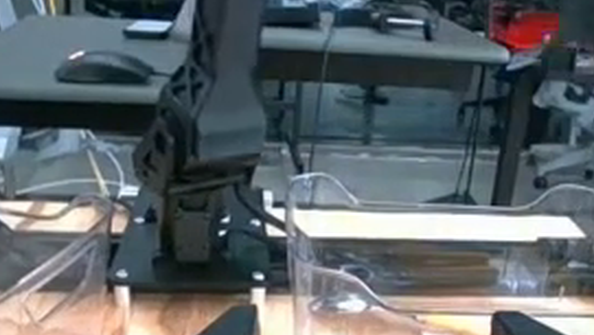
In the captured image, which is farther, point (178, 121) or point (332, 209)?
point (332, 209)

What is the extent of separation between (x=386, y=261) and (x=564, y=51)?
184.7 cm

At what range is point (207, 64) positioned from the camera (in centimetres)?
51.3

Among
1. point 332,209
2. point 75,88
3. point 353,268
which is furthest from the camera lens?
point 75,88

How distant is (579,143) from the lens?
3422 millimetres

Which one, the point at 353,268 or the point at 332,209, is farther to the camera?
the point at 332,209

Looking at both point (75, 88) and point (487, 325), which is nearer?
point (487, 325)

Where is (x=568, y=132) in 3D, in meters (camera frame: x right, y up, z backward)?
(1.344, 0.171, -3.464)

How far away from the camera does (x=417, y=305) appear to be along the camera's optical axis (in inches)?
22.74

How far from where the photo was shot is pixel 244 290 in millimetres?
562

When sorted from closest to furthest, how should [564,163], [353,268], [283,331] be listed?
[283,331] → [353,268] → [564,163]

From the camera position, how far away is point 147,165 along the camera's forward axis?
57.0 centimetres

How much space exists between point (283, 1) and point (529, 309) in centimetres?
61.8

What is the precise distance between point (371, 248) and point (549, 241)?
0.565ft

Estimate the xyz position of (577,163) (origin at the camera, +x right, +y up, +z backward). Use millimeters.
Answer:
(1360, 20, -3386)

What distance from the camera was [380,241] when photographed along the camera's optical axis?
25.60 inches

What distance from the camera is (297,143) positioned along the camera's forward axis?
354.2cm

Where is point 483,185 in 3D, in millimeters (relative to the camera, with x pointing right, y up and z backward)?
(841, -81, -3168)

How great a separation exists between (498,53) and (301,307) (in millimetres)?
623

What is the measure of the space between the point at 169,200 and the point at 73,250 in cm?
14.1

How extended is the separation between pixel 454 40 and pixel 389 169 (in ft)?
7.592

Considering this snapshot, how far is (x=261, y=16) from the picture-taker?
0.509 meters

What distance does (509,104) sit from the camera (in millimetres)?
2727
